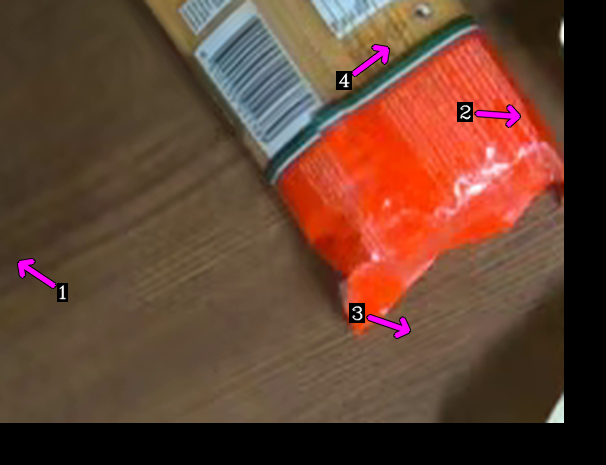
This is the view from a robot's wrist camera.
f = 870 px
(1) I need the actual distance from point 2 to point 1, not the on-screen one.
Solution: Straight line: 19.7 centimeters.
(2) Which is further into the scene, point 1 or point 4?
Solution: Looks like point 1.
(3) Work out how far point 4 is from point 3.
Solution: That's roughly 9.9 centimeters.
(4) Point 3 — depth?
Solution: About 30.7 centimeters from the camera.
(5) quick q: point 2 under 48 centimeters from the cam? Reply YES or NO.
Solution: YES
